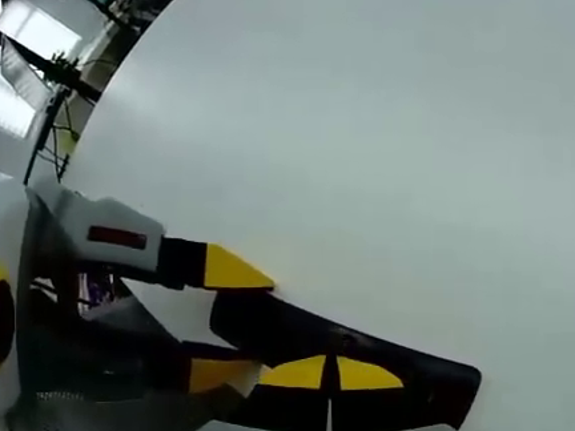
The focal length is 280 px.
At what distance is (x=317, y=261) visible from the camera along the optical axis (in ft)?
0.50

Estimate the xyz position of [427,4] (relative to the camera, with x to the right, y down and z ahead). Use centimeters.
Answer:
(11.0, -18.3, 16.6)

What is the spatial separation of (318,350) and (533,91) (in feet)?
0.66

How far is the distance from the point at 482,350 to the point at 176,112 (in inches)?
13.04

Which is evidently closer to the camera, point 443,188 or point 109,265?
point 109,265

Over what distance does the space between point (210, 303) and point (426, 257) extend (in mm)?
139

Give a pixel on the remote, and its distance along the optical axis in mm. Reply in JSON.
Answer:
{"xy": [426, 383], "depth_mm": 96}

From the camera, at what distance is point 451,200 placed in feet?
0.41

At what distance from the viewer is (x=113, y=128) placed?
1.249 ft

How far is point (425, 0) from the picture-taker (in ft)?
0.55

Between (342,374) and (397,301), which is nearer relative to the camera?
(342,374)

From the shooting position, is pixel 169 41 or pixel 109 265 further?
pixel 169 41

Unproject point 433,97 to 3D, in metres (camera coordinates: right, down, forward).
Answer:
(0.087, -0.074, 0.145)

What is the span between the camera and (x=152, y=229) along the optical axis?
0.12 metres

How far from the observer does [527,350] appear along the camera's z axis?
0.09 m

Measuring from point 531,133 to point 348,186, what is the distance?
116mm

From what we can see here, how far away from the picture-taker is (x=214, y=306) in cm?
16.9

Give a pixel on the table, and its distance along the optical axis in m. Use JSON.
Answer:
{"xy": [433, 120], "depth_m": 0.141}

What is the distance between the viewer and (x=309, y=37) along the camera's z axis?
0.21 meters
